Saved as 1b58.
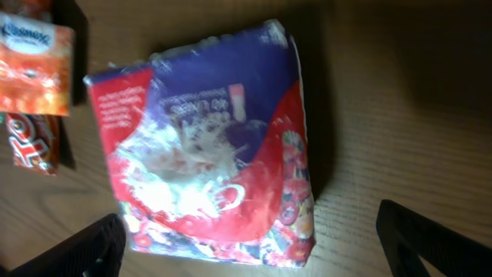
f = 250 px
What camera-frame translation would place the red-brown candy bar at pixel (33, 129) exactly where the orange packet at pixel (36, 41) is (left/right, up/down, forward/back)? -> 38 mm to the right, 66 mm up, 41 mm back
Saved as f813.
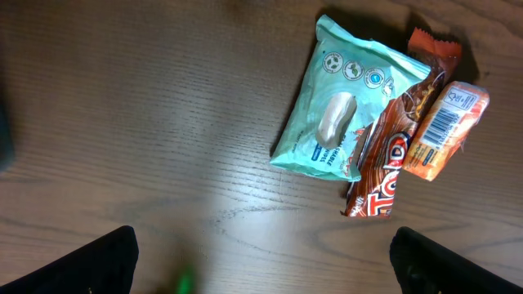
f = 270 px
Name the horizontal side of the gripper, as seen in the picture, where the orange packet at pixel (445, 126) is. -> right
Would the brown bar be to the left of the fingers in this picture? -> no
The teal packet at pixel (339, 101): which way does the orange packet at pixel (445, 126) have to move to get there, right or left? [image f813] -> left
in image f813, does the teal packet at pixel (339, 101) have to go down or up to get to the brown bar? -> down
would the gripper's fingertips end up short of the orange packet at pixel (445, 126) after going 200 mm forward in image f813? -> no
